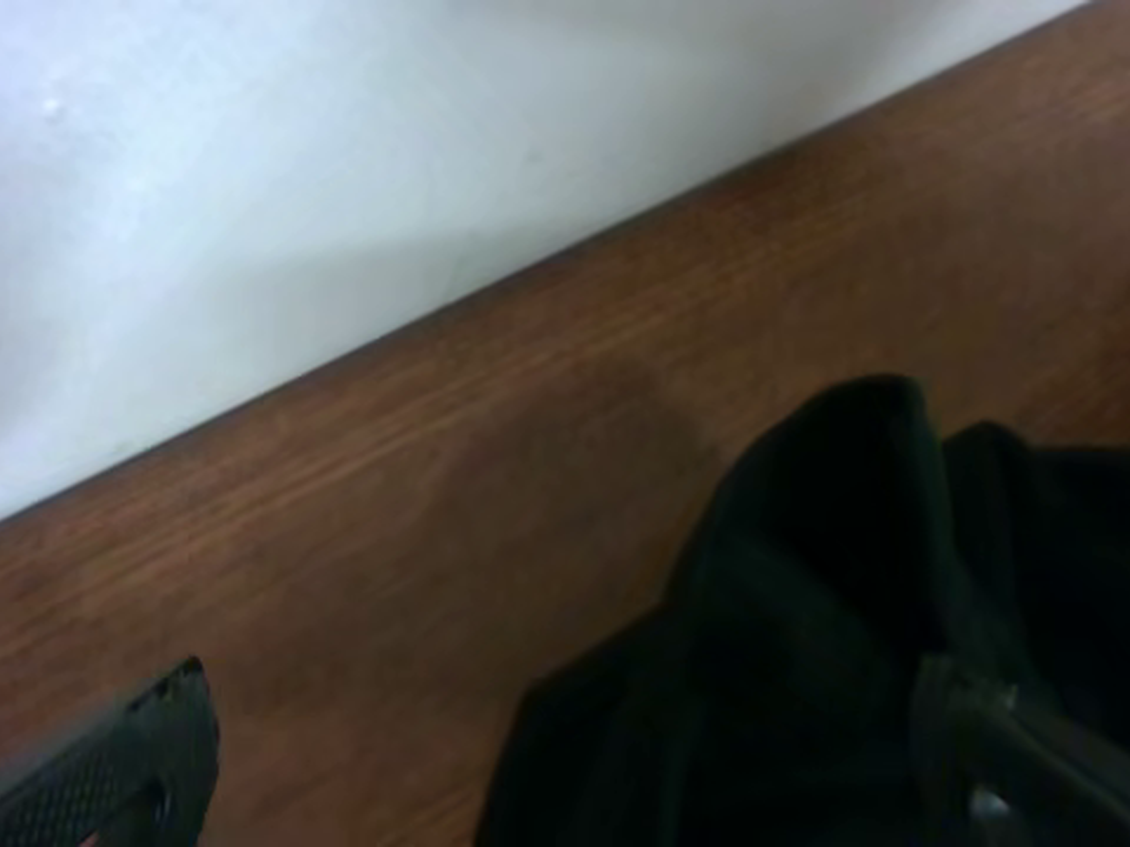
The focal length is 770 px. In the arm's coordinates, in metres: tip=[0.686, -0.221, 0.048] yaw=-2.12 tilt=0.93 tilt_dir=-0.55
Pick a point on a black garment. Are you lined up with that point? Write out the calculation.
Black garment: at (1100, 572)
Spot straight below the gripper: (560, 729)
Offset right in the picture ≈ 0.103 m
Offset up in the picture ≈ 0.028 m
Picture right, in the arm's axes = (cos(yaw), sin(yaw)) = (cos(-2.12), sin(-2.12)) = (-0.522, -0.853)
Picture up, in the arm's axes = (-sin(yaw), cos(yaw)) = (0.853, -0.522)
Move = offset right × picture right + offset up × picture up = 0.103 × (-0.522, -0.853) + 0.028 × (0.853, -0.522) = (-0.030, -0.102) m
New position = tip + move = (0.686, -0.221) + (-0.030, -0.102) = (0.656, -0.323) m
Distance to move = √((-0.030)² + (-0.102)²) = 0.106 m
Lined up (within 0.02 m)? 0.106 ≥ 0.02, so no
